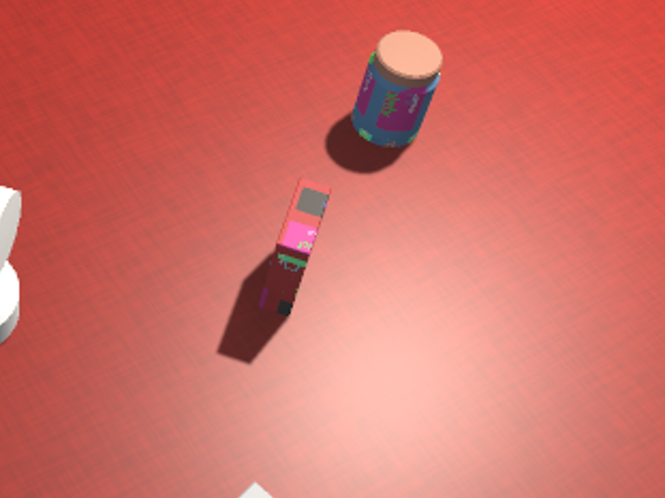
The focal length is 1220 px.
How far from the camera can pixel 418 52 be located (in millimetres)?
1111

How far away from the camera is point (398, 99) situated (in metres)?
1.11

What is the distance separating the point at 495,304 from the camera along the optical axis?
108.1cm

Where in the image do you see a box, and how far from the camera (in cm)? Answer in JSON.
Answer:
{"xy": [294, 246], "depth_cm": 96.0}

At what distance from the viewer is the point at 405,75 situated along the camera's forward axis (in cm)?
109.2

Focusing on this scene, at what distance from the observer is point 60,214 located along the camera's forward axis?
1043 mm

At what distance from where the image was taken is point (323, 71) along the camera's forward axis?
1211mm

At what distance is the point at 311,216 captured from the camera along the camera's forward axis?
98.1cm

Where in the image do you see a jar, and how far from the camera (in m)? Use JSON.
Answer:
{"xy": [396, 88], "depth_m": 1.104}
